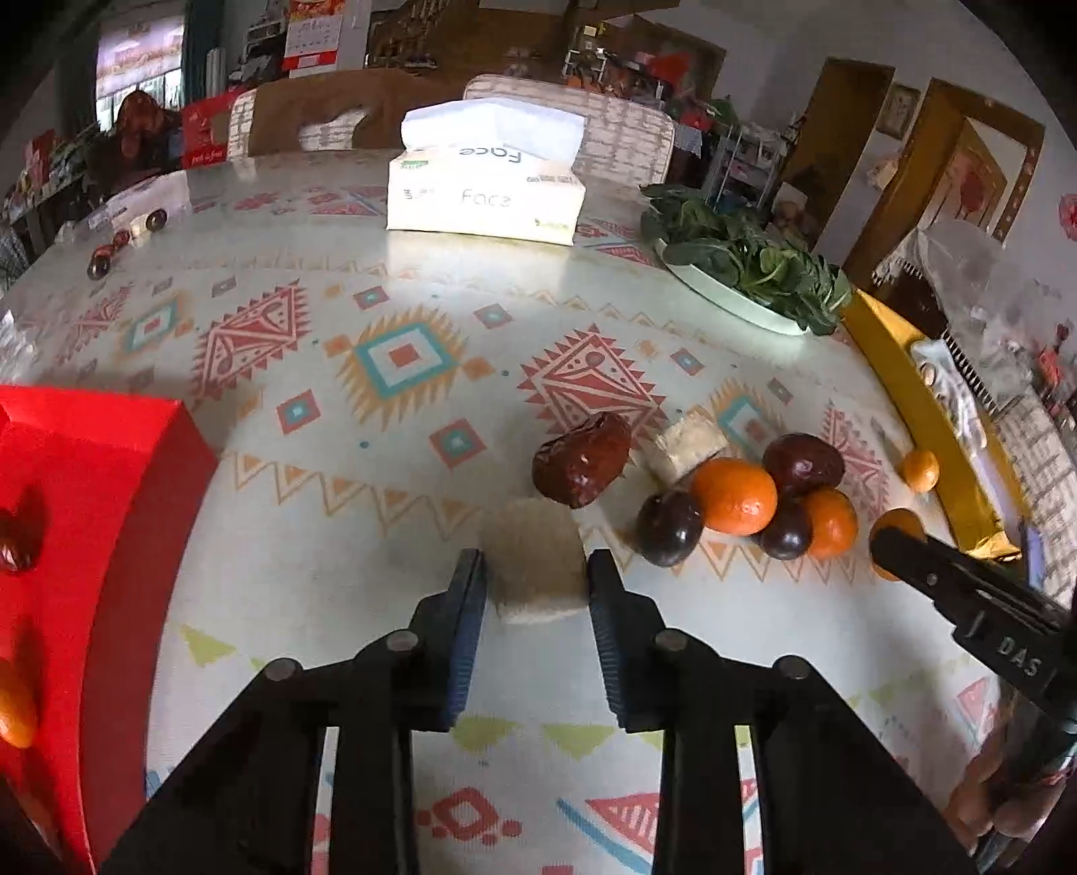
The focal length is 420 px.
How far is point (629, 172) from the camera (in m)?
0.645
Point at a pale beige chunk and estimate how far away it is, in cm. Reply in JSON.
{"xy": [536, 569], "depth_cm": 11.4}
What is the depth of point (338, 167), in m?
0.361
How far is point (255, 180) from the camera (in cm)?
32.7
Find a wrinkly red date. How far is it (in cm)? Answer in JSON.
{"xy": [583, 460], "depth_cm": 13.5}
